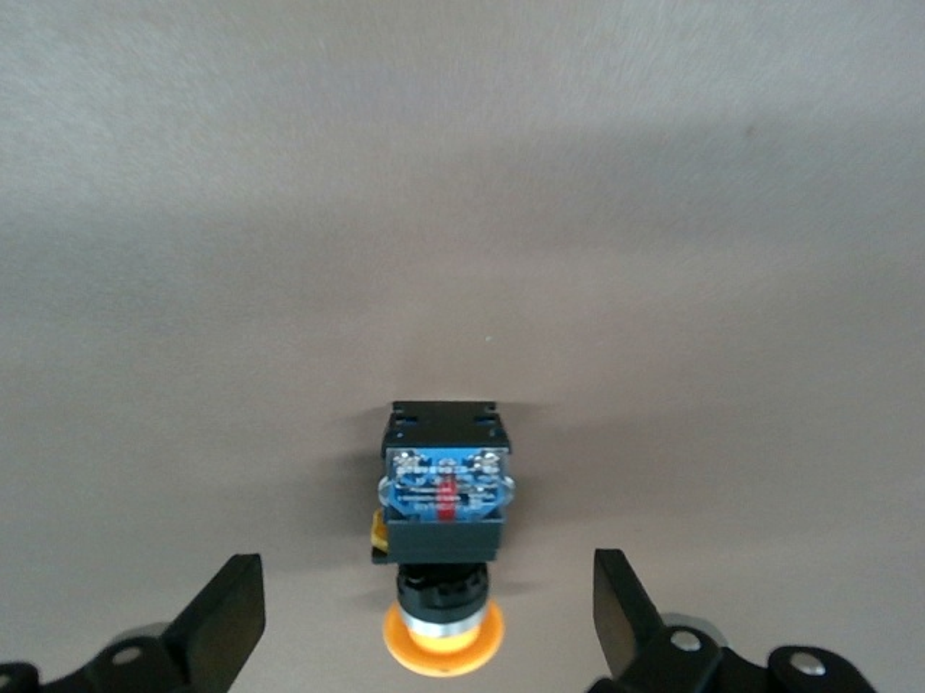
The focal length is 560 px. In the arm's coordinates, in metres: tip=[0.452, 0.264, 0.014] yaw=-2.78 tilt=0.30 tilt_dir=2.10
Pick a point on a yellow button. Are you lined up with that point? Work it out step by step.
Yellow button: at (441, 498)
Spot straight below the gripper: (431, 564)
Gap right in the picture ≈ 0.004 m
Gap up in the picture ≈ 0.027 m
Picture right, in the arm's axes = (cos(yaw), sin(yaw)) = (cos(-2.78), sin(-2.78)) = (-0.935, -0.354)
Picture up, in the arm's axes = (-sin(yaw), cos(yaw)) = (0.354, -0.935)
Move = gap right × picture right + gap up × picture up = 0.004 × (-0.935, -0.354) + 0.027 × (0.354, -0.935) = (0.006, -0.027) m
New position = tip + move = (0.452, 0.264) + (0.006, -0.027) = (0.458, 0.237) m
Length of the move = √(0.006² + (-0.027)²) = 0.028 m
Lined up (within 0.02 m)? 0.028 ≥ 0.02, so no
